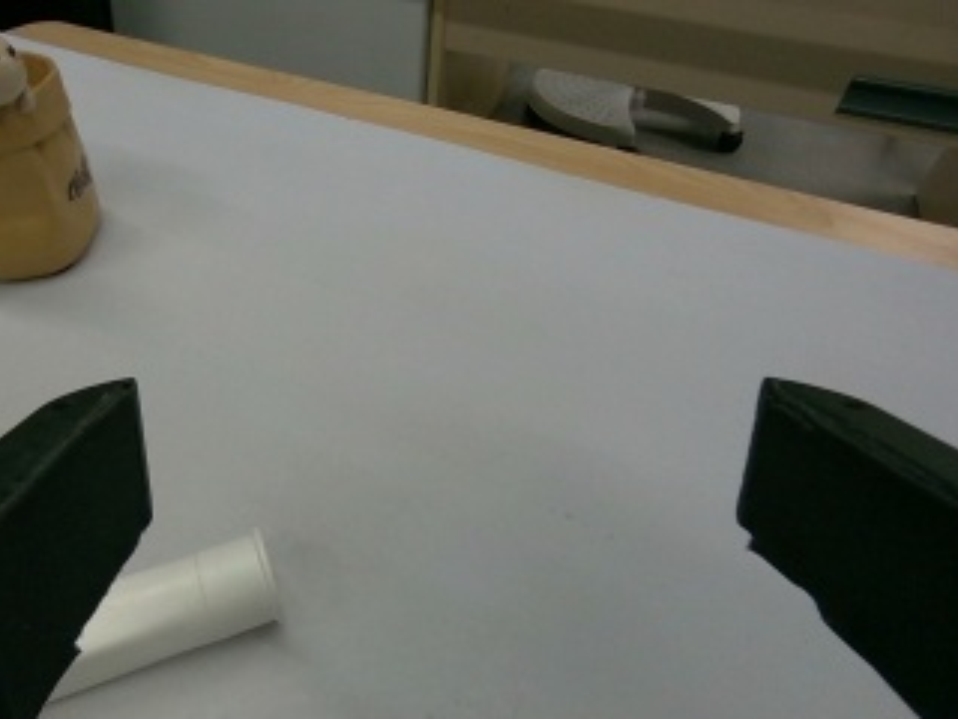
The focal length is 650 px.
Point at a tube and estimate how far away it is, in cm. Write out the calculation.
Location: (172, 609)
Endpoints: (139, 572), (170, 656)
Apparent size = sqrt((170 - 139)^2 + (656 - 572)^2) = 90 px
Actual size ≈ 2.4 cm
Distance = focal length * actual size / apparent size = 650 * 2.4 / 90 = 17.3 cm
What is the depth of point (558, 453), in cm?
23.3
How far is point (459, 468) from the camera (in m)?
0.226
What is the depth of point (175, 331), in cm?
27.5
